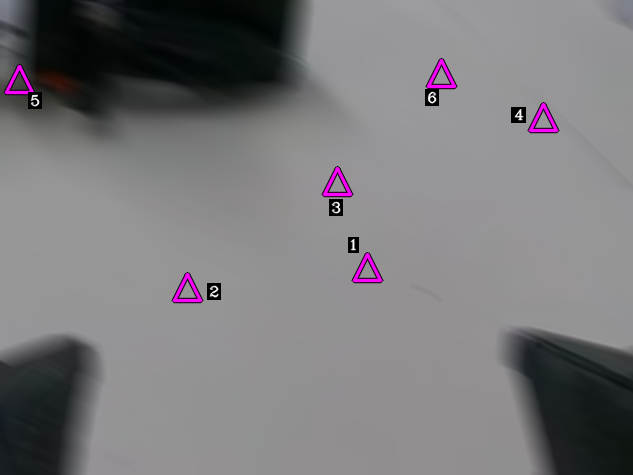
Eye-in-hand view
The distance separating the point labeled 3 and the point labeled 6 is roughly 3.9 inches.
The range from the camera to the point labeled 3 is 12.0 inches.
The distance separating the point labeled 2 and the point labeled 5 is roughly 4.3 inches.
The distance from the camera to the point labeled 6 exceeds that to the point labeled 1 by 3.8 inches.
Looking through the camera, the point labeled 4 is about 14.2 inches away.
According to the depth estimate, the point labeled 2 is 9.9 inches from the camera.
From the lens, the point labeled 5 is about 11.5 inches away.
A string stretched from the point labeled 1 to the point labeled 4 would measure 5.2 inches.
